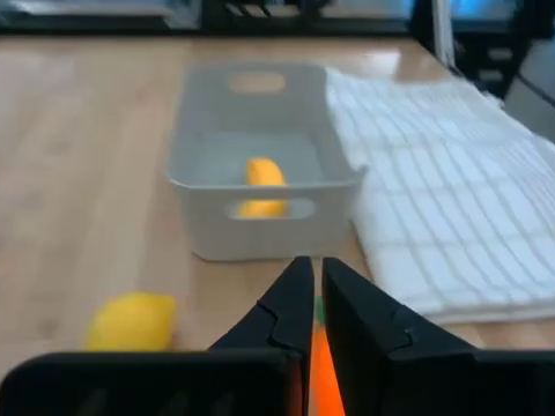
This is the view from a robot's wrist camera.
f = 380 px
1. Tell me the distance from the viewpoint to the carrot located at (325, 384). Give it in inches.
Estimated at 7.7in.
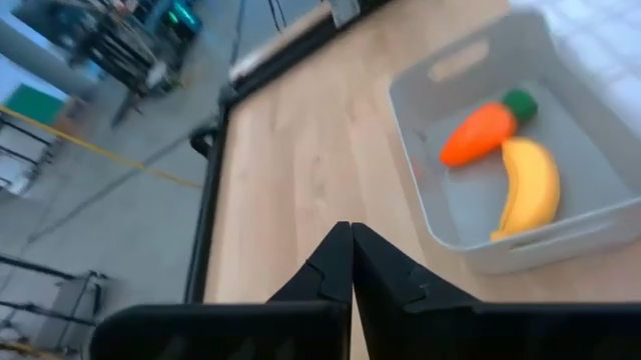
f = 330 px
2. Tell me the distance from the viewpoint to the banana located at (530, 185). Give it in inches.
Estimated at 9.4in.
